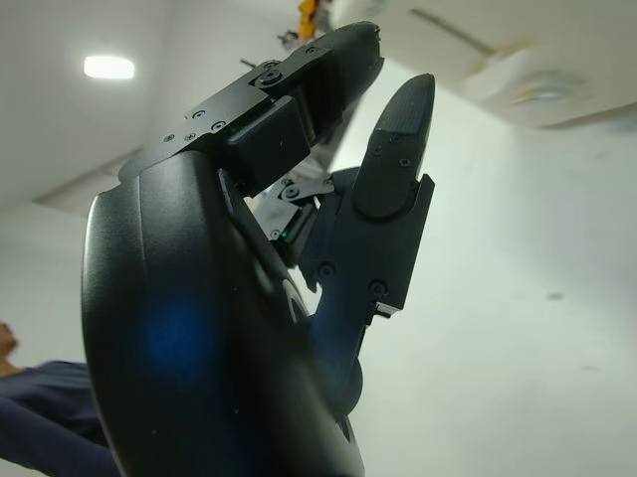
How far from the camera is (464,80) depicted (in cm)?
17.9

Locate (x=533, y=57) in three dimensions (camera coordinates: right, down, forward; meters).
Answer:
(0.113, -0.088, 0.147)

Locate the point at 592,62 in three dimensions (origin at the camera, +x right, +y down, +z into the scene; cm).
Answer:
(13.7, -8.2, 13.9)

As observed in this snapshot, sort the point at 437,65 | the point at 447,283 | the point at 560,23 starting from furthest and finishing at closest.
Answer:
the point at 447,283
the point at 437,65
the point at 560,23

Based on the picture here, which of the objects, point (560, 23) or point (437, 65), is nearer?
point (560, 23)

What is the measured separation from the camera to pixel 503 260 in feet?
0.692

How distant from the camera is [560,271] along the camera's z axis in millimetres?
175

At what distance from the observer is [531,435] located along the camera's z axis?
163 millimetres

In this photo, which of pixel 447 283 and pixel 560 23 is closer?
pixel 560 23

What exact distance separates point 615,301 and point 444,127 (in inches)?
8.82

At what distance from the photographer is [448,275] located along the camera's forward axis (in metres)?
0.255

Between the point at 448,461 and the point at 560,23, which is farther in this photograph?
the point at 448,461

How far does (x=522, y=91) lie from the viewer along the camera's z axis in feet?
0.550

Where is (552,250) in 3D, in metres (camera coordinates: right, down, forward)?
(0.150, 0.012, 0.182)

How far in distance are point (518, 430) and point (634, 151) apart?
0.170m

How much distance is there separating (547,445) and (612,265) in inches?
4.02

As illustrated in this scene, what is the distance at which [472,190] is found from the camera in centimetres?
25.5

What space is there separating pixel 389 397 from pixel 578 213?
0.726 ft

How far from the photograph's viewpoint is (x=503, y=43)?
0.478 feet

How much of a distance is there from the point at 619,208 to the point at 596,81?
68 mm

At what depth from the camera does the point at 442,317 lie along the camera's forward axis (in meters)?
0.249

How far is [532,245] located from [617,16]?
5.05 inches

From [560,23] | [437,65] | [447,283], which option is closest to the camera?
[560,23]
